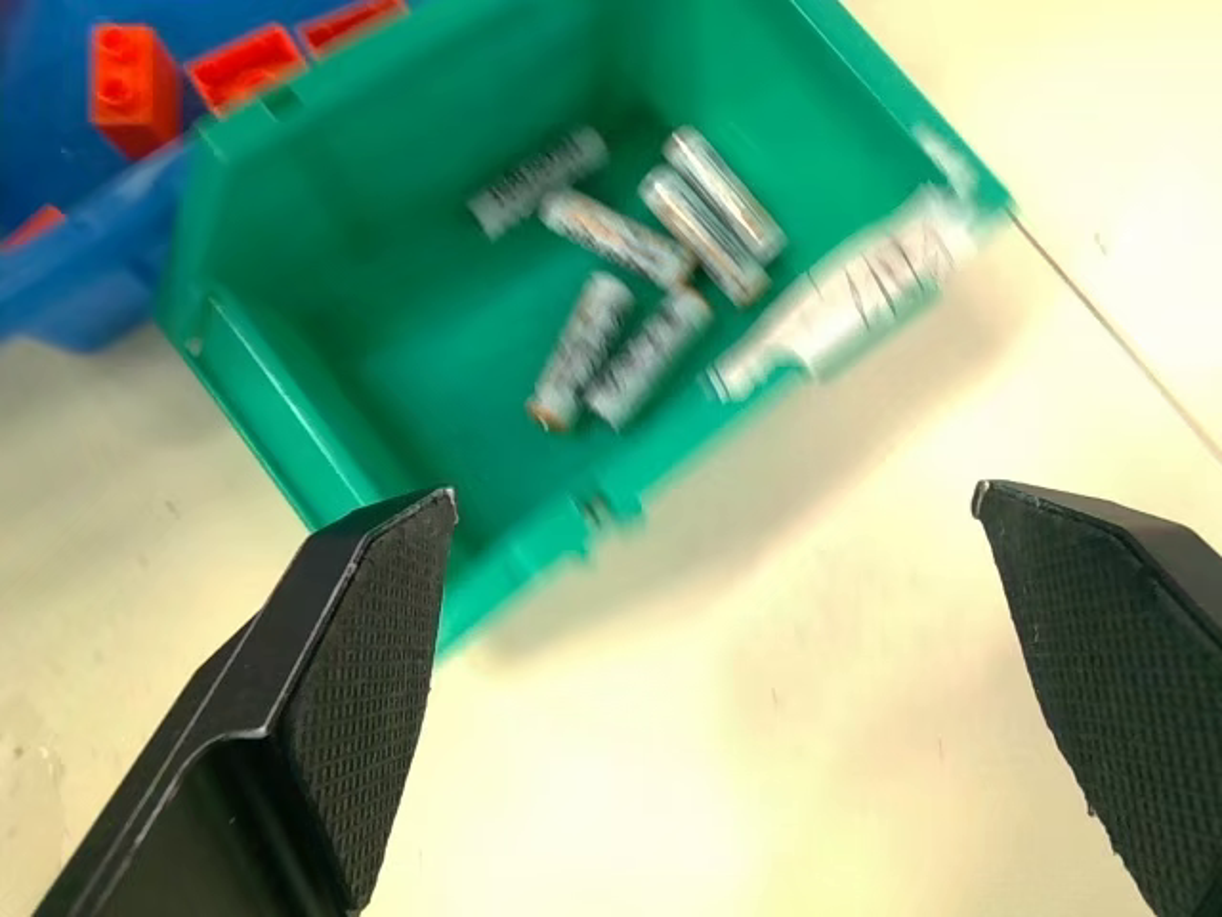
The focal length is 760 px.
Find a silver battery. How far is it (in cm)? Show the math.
Position in the image: (694, 157)
Opposite edges: (672, 134), (779, 253)
Size in the image = √((779 - 672)² + (253 - 134)²) = 160 px
Real size ≈ 5.5 cm
Distance = focal length × real size / size in the image = 760 × 5.5 / 160 = 26.1 cm
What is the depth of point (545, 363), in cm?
24.8
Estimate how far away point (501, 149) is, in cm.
24.6
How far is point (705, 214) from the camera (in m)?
0.25
